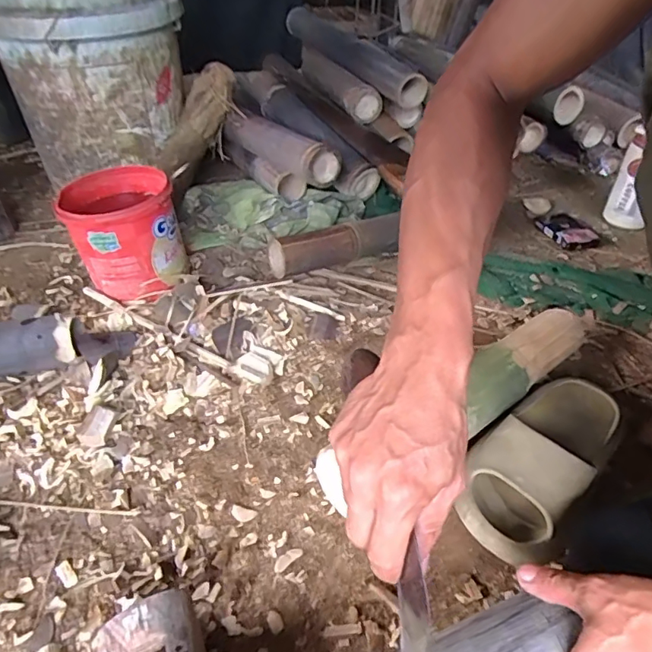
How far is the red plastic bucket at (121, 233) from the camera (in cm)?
70.0
